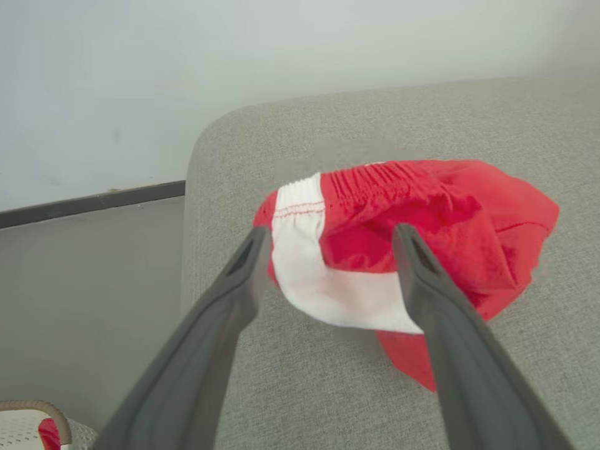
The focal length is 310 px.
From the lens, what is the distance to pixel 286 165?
1.079 ft

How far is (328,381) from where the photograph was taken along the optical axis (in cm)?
20.4

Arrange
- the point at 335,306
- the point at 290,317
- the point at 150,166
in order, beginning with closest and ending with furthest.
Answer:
1. the point at 335,306
2. the point at 290,317
3. the point at 150,166

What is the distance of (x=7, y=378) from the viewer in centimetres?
57.5

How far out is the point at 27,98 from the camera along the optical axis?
56.5 centimetres

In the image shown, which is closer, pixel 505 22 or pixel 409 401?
pixel 409 401

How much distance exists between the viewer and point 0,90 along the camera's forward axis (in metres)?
0.55

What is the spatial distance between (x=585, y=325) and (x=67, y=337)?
80.9 cm

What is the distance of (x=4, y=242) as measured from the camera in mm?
776

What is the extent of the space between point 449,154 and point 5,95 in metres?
0.72

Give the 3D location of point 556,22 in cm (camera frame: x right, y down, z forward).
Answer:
(49.0, -38.8, 57.2)

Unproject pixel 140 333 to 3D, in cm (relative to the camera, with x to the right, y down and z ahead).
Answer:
(-31.9, 21.7, 61.6)

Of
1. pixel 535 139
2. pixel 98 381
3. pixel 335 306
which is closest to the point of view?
pixel 335 306

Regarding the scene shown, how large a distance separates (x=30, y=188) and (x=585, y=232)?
957 mm

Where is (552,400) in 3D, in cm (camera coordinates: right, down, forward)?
(16.1, 11.2, 17.6)

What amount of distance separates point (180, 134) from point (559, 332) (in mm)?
696

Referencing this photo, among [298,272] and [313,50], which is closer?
[298,272]

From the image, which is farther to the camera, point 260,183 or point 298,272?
point 260,183

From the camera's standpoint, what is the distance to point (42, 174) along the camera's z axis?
682 mm

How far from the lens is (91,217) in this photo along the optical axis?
2.649ft

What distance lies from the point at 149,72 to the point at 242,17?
0.19 metres

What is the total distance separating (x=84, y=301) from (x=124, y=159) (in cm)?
31.7

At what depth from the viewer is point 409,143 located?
1.045 ft
